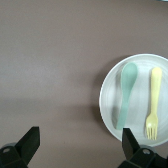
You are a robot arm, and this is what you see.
- Along the direction of approach, how far does the plate at pixel [140, 102] lie ahead of the tips? Tell me briefly.
- Close to 16.1 cm.
- For alignment with the plate at pixel [140, 102], is a rightward move of the end effector required? Write 1 for yes and 0 for no.
- 1
- In the wrist camera's image, what's the vertical gap between the plate at pixel [140, 102] and the gripper's pointing direction? Tell me briefly.
- I'd say 0.1 cm up.
